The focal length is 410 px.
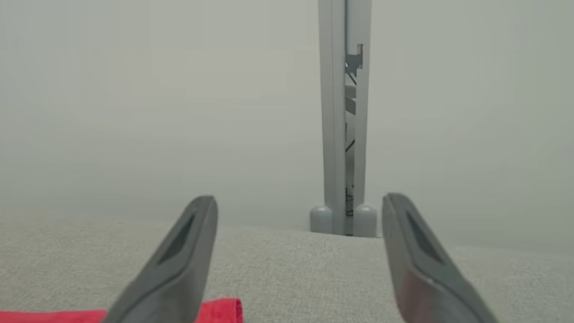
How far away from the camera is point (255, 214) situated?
746mm

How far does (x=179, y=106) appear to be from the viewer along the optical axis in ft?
2.300

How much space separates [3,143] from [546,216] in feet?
3.277

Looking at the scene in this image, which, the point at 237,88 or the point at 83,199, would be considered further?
the point at 83,199

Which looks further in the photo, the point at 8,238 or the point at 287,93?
the point at 287,93

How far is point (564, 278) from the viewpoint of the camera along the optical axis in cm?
32.2

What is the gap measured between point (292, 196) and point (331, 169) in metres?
0.086

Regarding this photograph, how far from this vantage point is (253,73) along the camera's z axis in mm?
651

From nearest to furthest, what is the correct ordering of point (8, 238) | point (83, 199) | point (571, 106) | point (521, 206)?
point (8, 238) → point (571, 106) → point (521, 206) → point (83, 199)

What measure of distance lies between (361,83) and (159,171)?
39.8 cm

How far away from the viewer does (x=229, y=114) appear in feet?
2.252

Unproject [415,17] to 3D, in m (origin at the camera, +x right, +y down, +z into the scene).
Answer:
(0.179, -0.203, 0.577)

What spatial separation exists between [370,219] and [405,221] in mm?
625

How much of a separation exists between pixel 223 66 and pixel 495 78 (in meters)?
0.407

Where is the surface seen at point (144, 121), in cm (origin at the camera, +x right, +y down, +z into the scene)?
(-25.2, -7.1, 72.8)

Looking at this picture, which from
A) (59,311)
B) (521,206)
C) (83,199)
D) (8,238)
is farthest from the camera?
(83,199)

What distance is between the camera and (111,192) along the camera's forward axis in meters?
0.805

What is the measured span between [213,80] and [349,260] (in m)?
0.421

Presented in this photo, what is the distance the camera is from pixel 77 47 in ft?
2.314

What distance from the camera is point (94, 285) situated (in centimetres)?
33.1

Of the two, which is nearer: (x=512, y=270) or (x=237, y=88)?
(x=512, y=270)

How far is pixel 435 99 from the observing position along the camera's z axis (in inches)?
24.00

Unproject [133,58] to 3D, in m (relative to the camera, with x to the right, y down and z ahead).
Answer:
(-0.258, -0.172, 0.689)
